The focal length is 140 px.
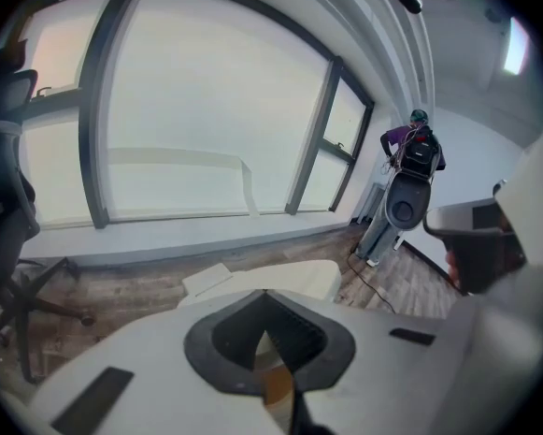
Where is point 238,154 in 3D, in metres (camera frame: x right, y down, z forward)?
(-0.242, -0.473, 0.988)

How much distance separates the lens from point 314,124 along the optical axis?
1177 mm

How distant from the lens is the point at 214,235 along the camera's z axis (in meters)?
0.897

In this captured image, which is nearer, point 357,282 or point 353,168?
point 357,282

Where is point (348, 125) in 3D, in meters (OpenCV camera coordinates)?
(0.944, -1.111, 1.436)

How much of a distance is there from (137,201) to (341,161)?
2.186 meters

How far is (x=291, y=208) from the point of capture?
152.4cm

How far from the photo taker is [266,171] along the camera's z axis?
1.204 metres

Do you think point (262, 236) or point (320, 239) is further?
point (320, 239)

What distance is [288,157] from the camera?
125.2 cm

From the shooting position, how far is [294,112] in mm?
1041

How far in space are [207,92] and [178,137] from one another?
1.127 feet

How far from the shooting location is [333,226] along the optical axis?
1.702 m

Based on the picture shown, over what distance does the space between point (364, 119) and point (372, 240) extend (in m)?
1.591

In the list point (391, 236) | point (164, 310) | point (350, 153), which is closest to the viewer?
point (164, 310)

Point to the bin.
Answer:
[284,279]

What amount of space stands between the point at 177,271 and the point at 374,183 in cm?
262.9

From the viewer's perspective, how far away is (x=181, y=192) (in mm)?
885
